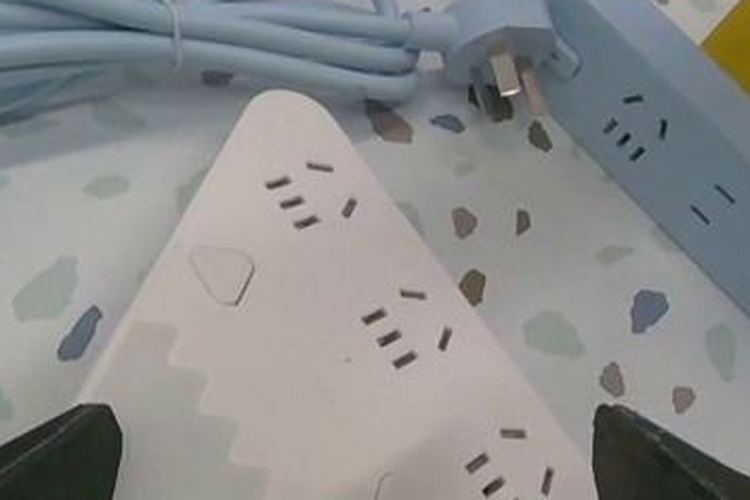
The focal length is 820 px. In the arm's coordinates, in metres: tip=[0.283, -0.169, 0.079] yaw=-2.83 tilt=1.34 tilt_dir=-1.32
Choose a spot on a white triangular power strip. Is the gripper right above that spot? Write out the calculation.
White triangular power strip: at (339, 448)
Going straight down, the gripper lands at: (326, 461)
Error right in the image ≈ 0.003 m
Error up in the image ≈ 0.003 m
Image right, in the arm's axes = (cos(yaw), sin(yaw)) = (cos(-2.83), sin(-2.83)) = (-0.952, -0.307)
Image up, in the arm's axes = (-sin(yaw), cos(yaw)) = (0.307, -0.952)
Move = error right × image right + error up × image up = 0.003 × (-0.952, -0.307) + 0.003 × (0.307, -0.952) = (-0.002, -0.004) m
Target = tip + move = (0.283, -0.169) + (-0.002, -0.004) = (0.281, -0.173) m
Distance to move = √((-0.002)² + (-0.004)²) = 0.004 m
Lined up (within 0.02 m)? 0.004 < 0.02, so yes
